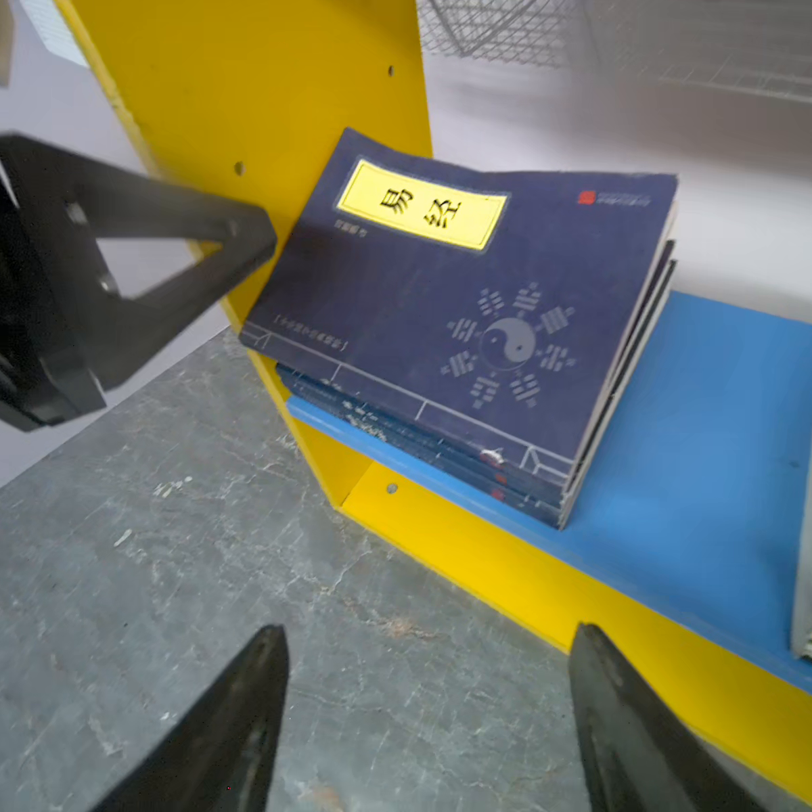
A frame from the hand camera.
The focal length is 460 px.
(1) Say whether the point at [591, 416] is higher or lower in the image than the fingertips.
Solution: Higher.
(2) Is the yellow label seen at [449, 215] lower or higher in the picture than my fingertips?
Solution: Higher.
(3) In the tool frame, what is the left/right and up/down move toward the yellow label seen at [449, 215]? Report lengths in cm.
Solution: Right: 1.5 centimeters, then up: 5.6 centimeters.
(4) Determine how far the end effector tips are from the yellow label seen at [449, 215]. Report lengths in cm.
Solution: ~20.4 centimeters.
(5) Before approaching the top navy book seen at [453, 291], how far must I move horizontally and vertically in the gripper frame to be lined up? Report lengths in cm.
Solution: Right: 1.6 centimeters, then up: 2.5 centimeters.
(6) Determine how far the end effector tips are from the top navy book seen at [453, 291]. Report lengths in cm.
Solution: ~16.9 centimeters.
